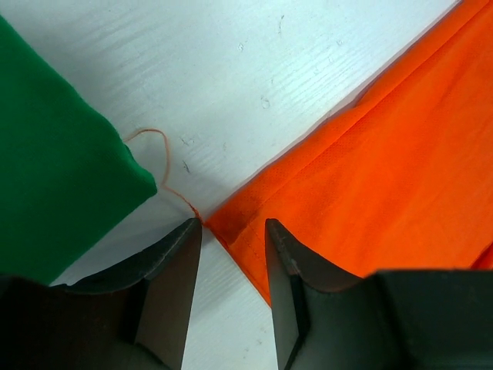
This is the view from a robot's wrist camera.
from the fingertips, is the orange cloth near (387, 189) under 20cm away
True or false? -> true
